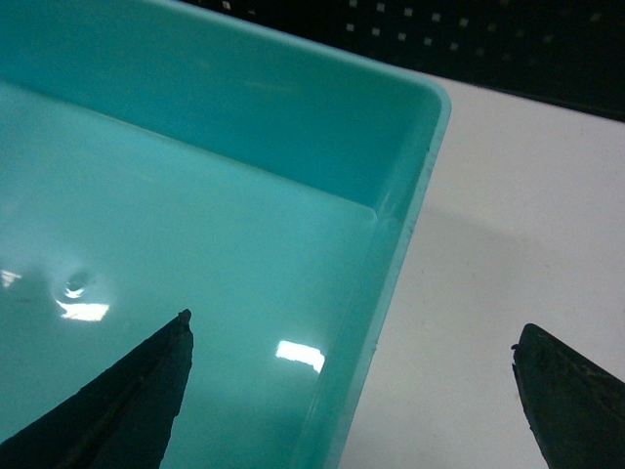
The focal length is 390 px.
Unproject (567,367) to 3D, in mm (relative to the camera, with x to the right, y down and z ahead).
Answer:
(52, 26, 81)

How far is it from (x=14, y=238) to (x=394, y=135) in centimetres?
22.4

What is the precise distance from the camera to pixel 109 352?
0.206 m

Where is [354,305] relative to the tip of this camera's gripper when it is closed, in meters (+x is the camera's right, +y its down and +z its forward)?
(0.008, 0.009, 0.098)

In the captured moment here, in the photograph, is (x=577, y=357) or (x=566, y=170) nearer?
(x=577, y=357)

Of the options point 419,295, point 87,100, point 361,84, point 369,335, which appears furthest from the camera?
point 87,100

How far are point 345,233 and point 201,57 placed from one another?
0.119 meters

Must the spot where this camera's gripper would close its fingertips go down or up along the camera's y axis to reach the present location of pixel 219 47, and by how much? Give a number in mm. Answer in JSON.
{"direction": "up", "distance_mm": 110}

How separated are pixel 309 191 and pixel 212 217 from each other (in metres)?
0.060

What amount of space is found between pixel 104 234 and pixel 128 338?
6.5 centimetres

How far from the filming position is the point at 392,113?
0.168m

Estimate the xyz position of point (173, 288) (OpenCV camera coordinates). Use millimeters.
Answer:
(-82, 26, 219)

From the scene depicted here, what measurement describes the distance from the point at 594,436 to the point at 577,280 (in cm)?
18.1

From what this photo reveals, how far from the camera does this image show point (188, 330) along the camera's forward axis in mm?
99

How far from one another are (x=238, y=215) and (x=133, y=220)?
63 mm

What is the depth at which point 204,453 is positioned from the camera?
189mm

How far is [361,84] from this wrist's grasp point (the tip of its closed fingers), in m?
0.108

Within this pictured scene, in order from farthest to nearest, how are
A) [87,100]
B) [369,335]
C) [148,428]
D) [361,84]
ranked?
[87,100] → [361,84] → [369,335] → [148,428]

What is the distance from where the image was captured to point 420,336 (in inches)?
8.29

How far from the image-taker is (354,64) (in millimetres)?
157

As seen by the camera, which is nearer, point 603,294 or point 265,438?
point 265,438

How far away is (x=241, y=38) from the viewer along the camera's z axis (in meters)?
0.166

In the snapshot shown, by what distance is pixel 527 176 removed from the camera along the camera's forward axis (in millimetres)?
252

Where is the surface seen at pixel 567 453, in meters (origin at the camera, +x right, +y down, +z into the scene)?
(0.052, 0.044, 0.081)

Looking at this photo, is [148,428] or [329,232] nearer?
[148,428]

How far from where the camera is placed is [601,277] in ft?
0.744

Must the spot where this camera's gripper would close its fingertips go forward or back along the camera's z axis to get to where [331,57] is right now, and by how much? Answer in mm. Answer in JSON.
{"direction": "forward", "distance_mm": 56}
